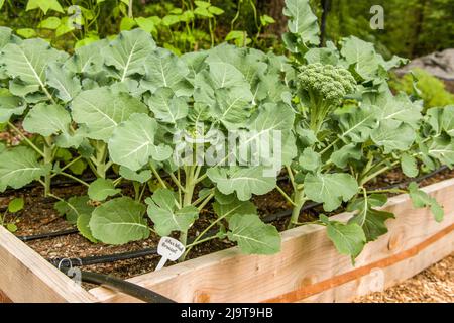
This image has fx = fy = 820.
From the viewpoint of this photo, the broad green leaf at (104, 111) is 2.01 m away.
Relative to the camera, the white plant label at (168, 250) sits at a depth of 2.03 m.
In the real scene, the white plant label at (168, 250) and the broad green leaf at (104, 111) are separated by 0.38 m, point to point.
